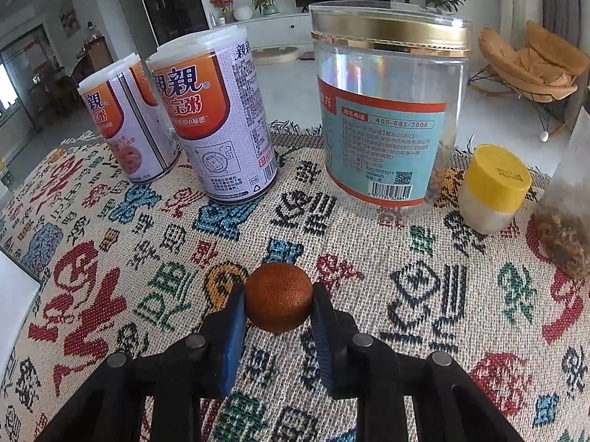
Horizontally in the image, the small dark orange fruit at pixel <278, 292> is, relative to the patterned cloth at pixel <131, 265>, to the right.
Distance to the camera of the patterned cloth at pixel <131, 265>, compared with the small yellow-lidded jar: farther.
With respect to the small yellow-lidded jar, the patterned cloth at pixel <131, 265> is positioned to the left in the frame.
